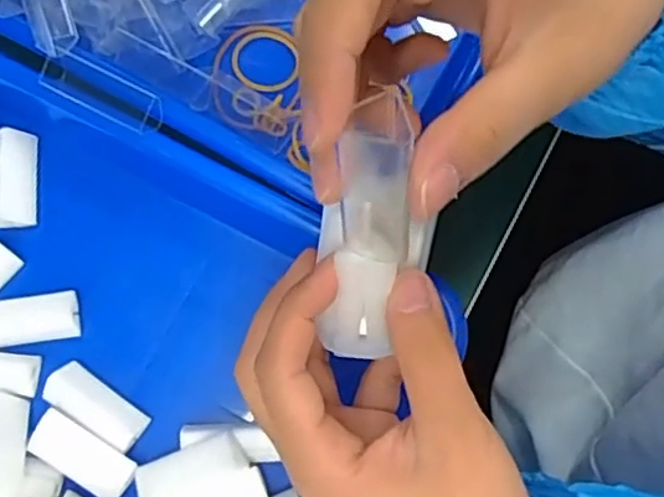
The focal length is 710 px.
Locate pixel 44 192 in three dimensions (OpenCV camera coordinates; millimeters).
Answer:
(-140, -27, 340)

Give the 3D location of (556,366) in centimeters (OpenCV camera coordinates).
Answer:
(12.2, 6.4, 38.7)

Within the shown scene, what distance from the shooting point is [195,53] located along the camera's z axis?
1.152ft

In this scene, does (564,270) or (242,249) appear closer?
(242,249)

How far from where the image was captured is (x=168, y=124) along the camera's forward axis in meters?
0.325

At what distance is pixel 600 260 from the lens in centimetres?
37.2

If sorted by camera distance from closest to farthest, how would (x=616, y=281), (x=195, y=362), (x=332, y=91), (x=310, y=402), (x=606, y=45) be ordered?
(x=332, y=91)
(x=606, y=45)
(x=310, y=402)
(x=195, y=362)
(x=616, y=281)

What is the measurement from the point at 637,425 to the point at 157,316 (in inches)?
8.79

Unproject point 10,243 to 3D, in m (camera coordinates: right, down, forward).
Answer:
(-0.152, -0.002, 0.329)

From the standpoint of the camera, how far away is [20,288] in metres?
0.324

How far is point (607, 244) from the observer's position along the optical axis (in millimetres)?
369

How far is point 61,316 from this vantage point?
1.047 feet

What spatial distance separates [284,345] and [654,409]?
18.1cm

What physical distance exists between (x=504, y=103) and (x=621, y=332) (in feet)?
0.721

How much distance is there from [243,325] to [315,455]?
116 millimetres

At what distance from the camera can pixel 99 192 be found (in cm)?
34.2

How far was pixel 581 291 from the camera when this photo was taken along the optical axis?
1.251ft

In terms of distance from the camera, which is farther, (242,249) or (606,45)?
(242,249)

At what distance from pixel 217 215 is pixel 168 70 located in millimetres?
75

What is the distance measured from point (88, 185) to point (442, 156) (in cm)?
21.8

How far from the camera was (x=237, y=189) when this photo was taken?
12.59 inches

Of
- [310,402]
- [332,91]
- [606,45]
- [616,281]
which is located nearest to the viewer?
[332,91]

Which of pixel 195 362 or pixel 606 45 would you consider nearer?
pixel 606 45
